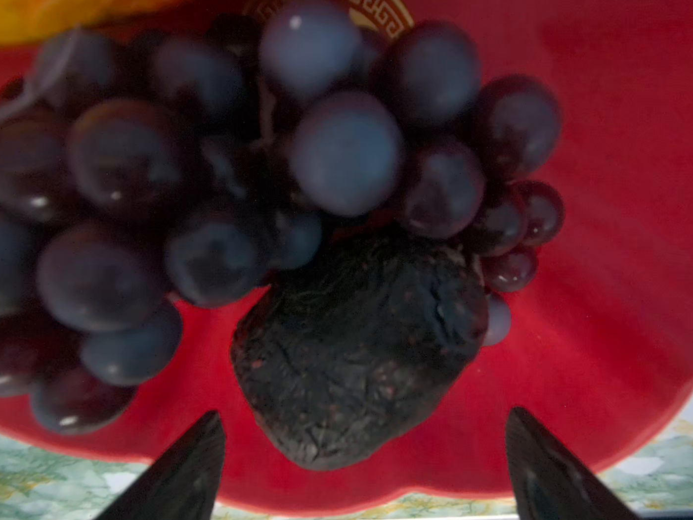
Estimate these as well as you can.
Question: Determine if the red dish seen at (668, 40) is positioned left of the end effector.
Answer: nope

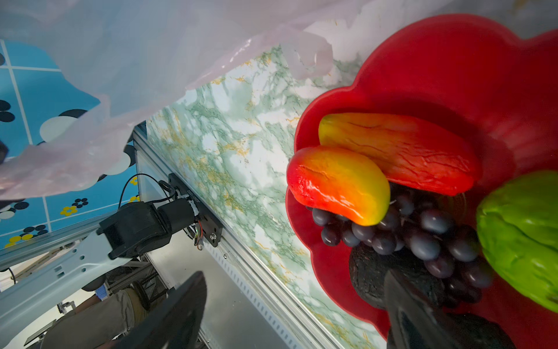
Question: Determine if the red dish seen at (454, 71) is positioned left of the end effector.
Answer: nope

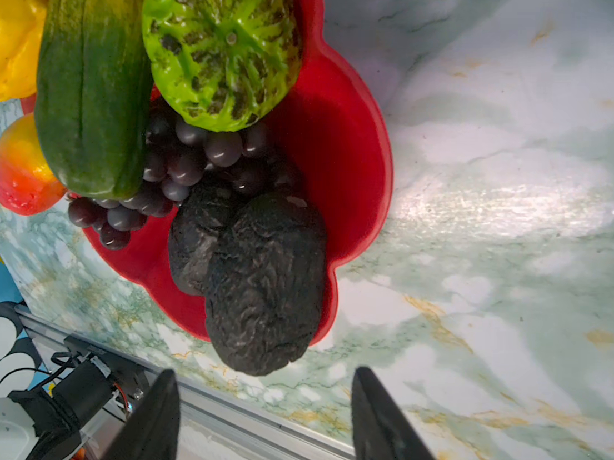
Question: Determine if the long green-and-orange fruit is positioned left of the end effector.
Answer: yep

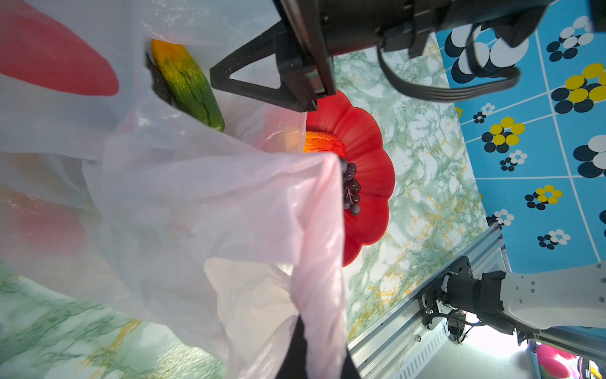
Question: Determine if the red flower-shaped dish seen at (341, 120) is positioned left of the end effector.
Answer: nope

